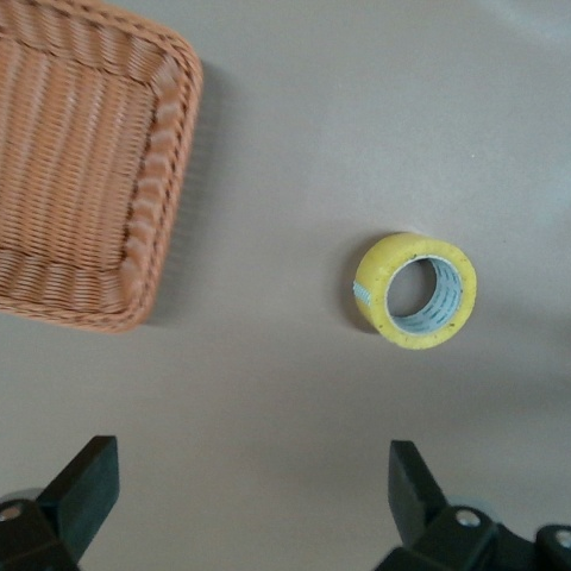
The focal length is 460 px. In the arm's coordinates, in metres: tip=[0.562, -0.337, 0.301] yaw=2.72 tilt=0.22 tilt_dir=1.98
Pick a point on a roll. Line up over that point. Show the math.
Roll: pixel (418, 292)
Going straight down, the gripper lands at: (222, 283)
Offset right in the picture ≈ 0.206 m
Offset up in the picture ≈ -0.020 m
Picture right, in the arm's axes = (cos(yaw), sin(yaw)) = (cos(2.72), sin(2.72)) = (-0.912, 0.409)
Picture up, in the arm's axes = (-sin(yaw), cos(yaw)) = (-0.409, -0.912)
Move = offset right · picture right + offset up · picture up = 0.206 · (-0.912, 0.409) + (-0.020) · (-0.409, -0.912) = (-0.180, 0.102) m
Target = tip + move = (0.562, -0.337) + (-0.180, 0.102) = (0.382, -0.235) m
Distance to move = √((-0.180)² + 0.102²) = 0.207 m
Already lined up (within 0.02 m)? 0.207 ≥ 0.02, so no
